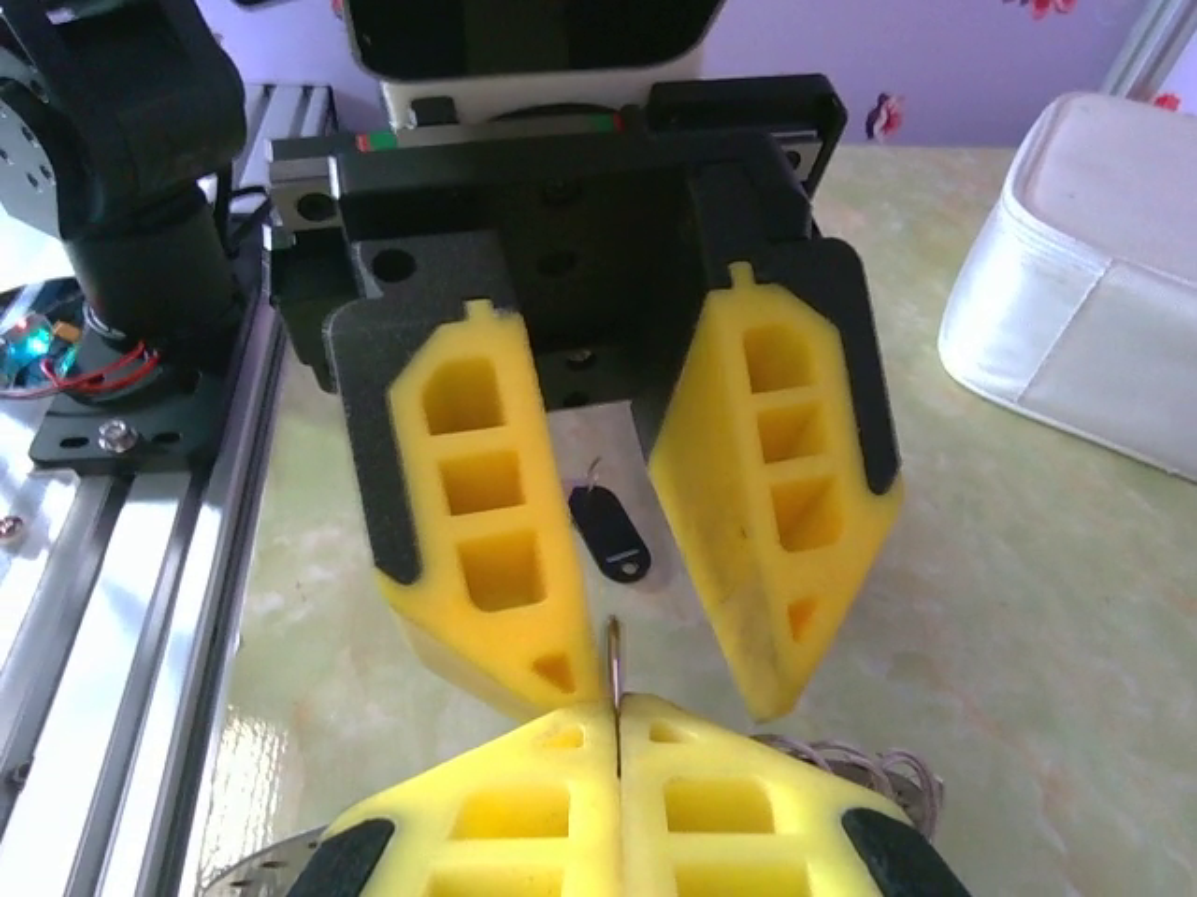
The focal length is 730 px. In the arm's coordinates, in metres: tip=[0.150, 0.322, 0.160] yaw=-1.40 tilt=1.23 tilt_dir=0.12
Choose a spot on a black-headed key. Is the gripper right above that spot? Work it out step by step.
Black-headed key: pixel (608, 531)
Going straight down, the gripper lands: below the image
Gap right in the image ≈ 0.015 m
Gap up in the image ≈ 0.149 m
Image right, in the arm's axes = (cos(yaw), sin(yaw)) = (cos(-1.40), sin(-1.40)) = (0.170, -0.985)
Image up, in the arm's axes = (-sin(yaw), cos(yaw)) = (0.985, 0.170)
Move = gap right · image right + gap up · image up = 0.015 · (0.170, -0.985) + 0.149 · (0.985, 0.170) = (0.149, 0.011) m
Target = tip + move = (0.150, 0.322) + (0.149, 0.011) = (0.299, 0.333) m
Length of the move = √(0.149² + 0.011²) = 0.149 m
Lined up (within 0.02 m)? 0.149 ≥ 0.02, so no
